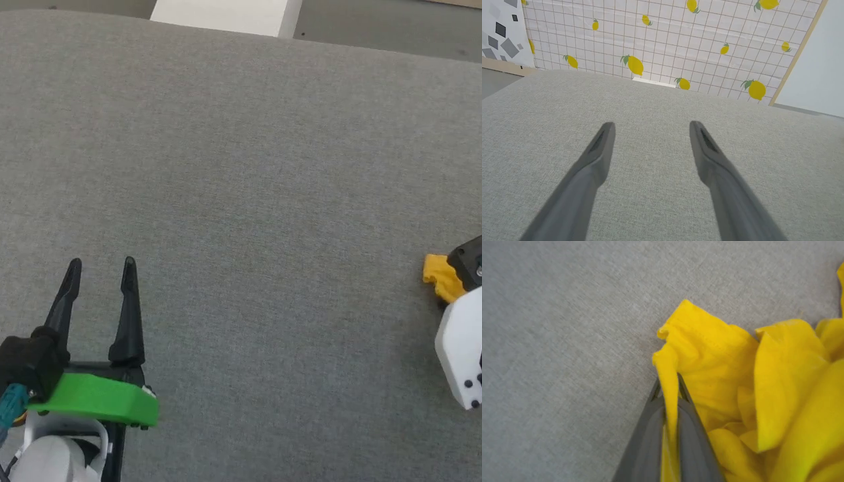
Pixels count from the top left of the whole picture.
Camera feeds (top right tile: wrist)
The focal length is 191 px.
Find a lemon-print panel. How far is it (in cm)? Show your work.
Pixel: (669, 32)
Edge pixels: (532, 42), (805, 42)
Apparent size = 805 - 532 = 273 px
True size ≈ 123.8 cm
Depth = focal length * true size / apparent size = 191 * 123.8 / 273 = 86.6 cm
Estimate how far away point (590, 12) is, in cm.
83.7
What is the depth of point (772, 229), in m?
0.054
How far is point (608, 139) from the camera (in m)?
0.095
